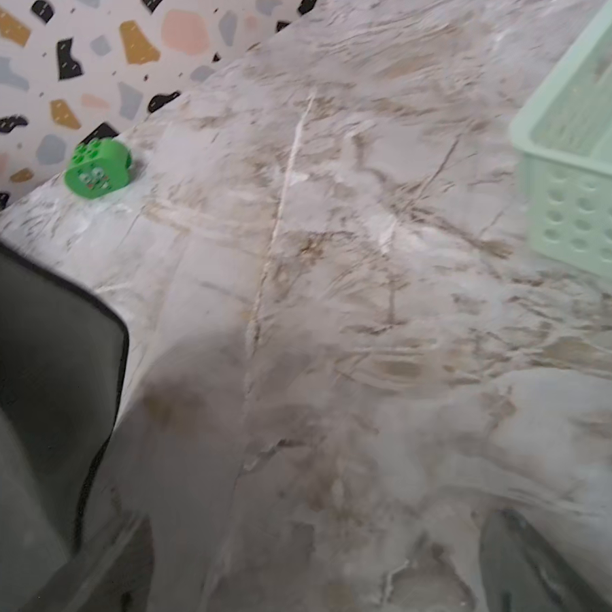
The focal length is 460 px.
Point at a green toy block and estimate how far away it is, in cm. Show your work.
Position in the image: (98, 170)
Opposite edges: (63, 178), (132, 158)
Apparent span = √((132 − 63)² + (178 − 158)²) = 72 px
Real span ≈ 6.8 cm
Depth = focal length × real span / apparent span = 460 × 6.8 / 72 = 43.4 cm
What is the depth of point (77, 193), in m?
0.471
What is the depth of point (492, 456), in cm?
22.3
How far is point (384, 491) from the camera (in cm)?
22.8
